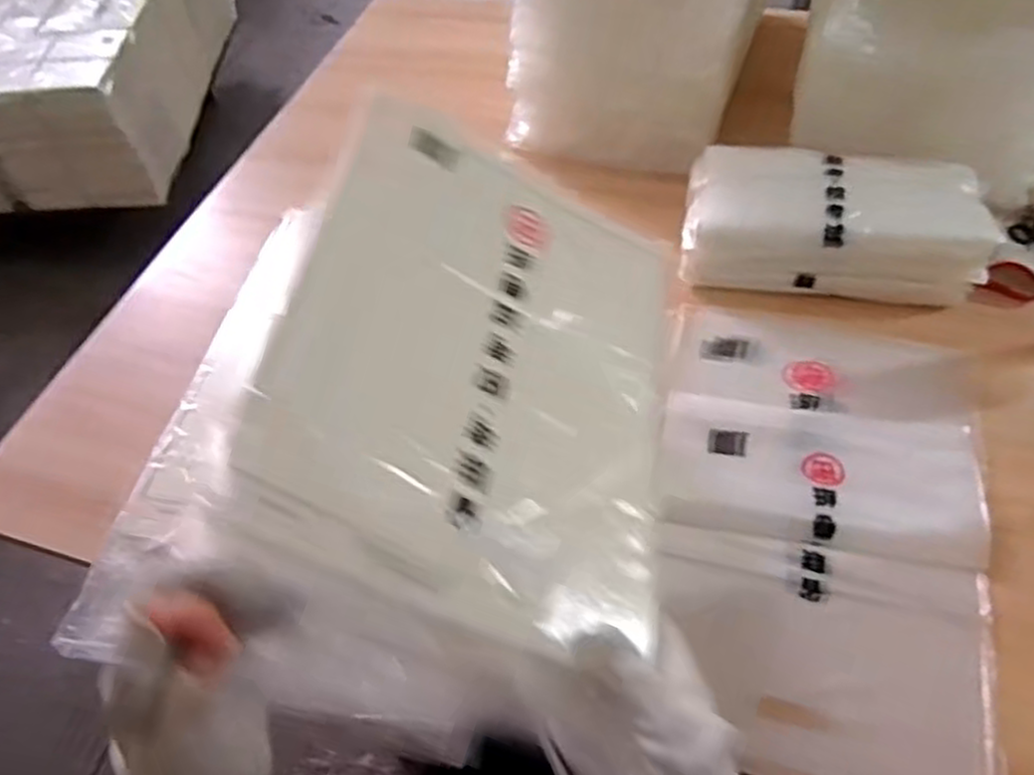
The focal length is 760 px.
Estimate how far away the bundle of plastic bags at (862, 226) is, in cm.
85.2
